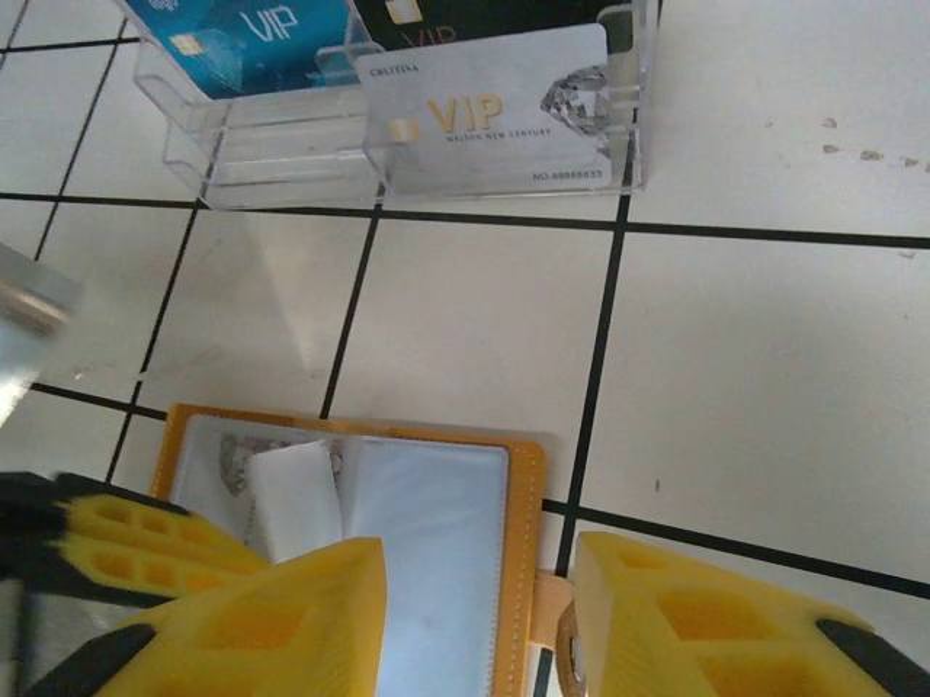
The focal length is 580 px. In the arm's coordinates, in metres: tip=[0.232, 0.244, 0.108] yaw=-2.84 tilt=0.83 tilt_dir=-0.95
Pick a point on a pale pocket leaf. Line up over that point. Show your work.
Pale pocket leaf: pixel (294, 498)
Where the gripper would land: (576, 551)
Offset right in the image ≈ -0.096 m
Offset up in the image ≈ 0.019 m
Image right, in the arm's axes = (cos(yaw), sin(yaw)) = (cos(-2.84), sin(-2.84)) = (-0.955, -0.297)
Image up, in the arm's axes = (-sin(yaw), cos(yaw)) = (0.297, -0.955)
Move = offset right × image right + offset up × image up = -0.096 × (-0.955, -0.297) + 0.019 × (0.297, -0.955) = (0.097, 0.010) m
New position = tip + move = (0.232, 0.244) + (0.097, 0.010) = (0.329, 0.254) m
Distance to move = √(0.097² + 0.010²) = 0.098 m
Lined up before moving (within 0.02 m)? 0.098 ≥ 0.02, so no
